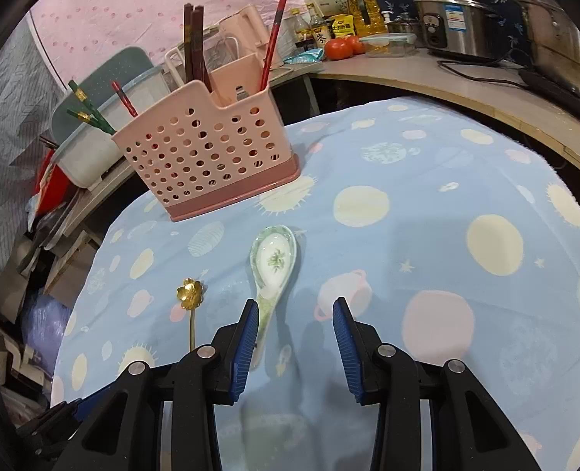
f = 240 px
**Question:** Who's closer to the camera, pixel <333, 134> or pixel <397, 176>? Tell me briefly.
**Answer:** The closer one is pixel <397, 176>.

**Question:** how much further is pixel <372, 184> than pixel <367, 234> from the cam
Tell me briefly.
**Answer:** The gap is 3.6 cm.

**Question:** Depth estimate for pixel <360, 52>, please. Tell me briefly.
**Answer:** I'd estimate 59.4 cm.

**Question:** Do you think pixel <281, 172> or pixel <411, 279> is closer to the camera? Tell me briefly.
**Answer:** Pixel <411, 279>, I think.

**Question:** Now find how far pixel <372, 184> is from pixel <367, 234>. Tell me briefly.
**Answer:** 6.2 cm

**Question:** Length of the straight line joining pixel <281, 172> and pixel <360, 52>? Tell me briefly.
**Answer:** Estimated: 67.6 cm.

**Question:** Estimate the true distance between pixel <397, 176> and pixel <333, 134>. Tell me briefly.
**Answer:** Straight line: 13.8 cm.

